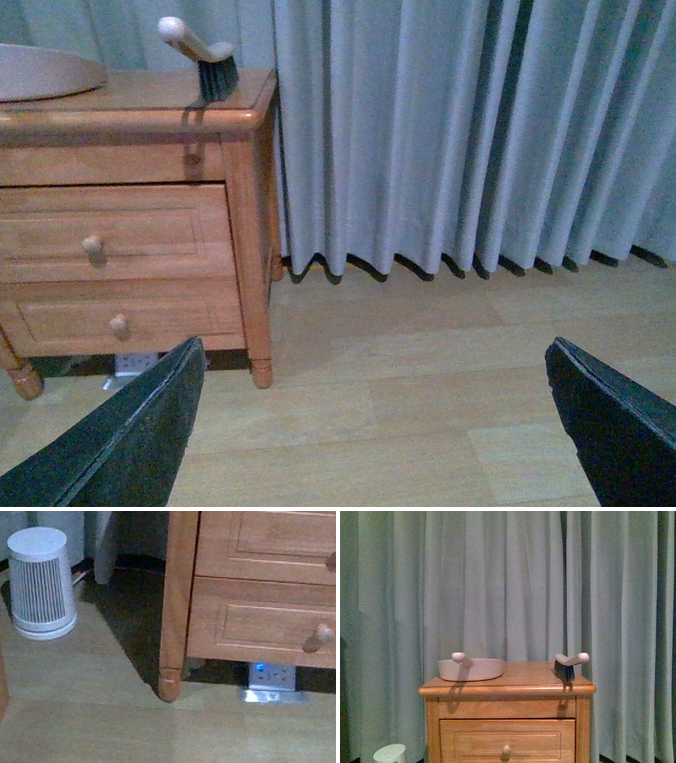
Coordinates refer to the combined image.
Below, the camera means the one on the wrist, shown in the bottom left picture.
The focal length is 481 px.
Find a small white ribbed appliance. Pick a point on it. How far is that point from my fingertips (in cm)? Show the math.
Where the fingertips would meet: at (174, 679), depth ~ 10.2 cm
Small white ribbed appliance: at (40, 585), depth ~ 88.0 cm
Forward = object depth - fingertip depth = 88.0 - 10.2 = 77.8 cm
Right of the fingertips ~ -17.8 cm
Down from the fingertips ~ -0.8 cm
Straight-line distance = sqrt(forward**2 + right**2 + down**2) = sqrt(77.8**2 + (-17.8)**2 + (-0.8)**2) = 79.8 cm
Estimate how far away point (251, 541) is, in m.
0.616
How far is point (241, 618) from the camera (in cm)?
68.2
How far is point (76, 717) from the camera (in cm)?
77.4
